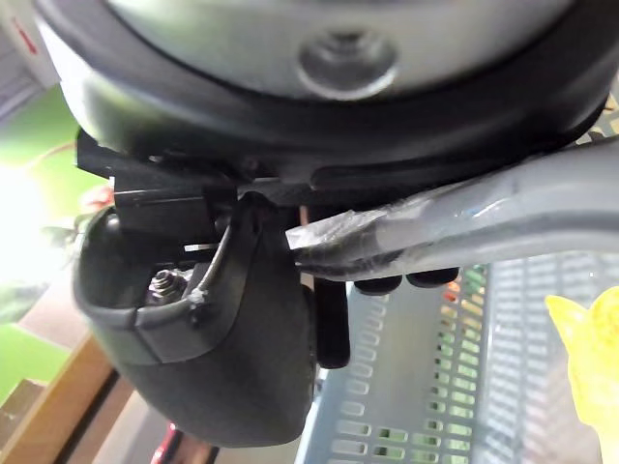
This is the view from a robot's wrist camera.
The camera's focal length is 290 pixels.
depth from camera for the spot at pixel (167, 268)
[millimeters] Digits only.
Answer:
66
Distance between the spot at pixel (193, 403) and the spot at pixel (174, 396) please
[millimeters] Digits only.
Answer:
5
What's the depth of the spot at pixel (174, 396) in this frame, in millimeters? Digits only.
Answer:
60
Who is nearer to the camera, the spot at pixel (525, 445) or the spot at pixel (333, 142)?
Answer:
spot at pixel (333, 142)
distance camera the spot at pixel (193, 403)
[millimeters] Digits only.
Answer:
62
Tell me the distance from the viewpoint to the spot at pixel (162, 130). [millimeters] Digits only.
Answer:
51
